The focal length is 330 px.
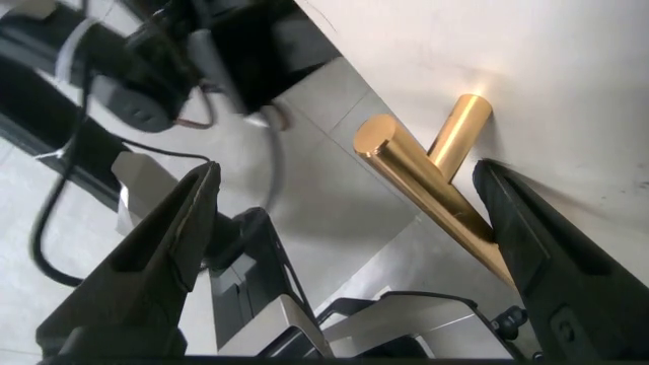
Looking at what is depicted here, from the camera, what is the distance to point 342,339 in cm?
80.6

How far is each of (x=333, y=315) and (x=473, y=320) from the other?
370 mm

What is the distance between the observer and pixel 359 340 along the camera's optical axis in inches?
30.64

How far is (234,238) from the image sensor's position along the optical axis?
78.6 centimetres

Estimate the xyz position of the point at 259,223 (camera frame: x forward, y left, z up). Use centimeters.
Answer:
(83.5, 16.4, -10.4)

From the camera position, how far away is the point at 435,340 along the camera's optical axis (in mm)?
693

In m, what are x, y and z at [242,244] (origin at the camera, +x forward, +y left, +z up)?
(0.794, 0.195, -0.150)

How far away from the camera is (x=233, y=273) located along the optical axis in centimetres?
75.9

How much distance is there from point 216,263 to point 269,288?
0.163 metres

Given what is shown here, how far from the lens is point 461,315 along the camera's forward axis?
68.3 cm

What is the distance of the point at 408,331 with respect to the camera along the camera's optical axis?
2.416 ft

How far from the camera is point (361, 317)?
81.3 cm

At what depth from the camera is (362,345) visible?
76.3 cm

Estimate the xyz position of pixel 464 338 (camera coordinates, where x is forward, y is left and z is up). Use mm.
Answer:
(659, -282, -312)

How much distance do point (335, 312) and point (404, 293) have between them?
205 millimetres
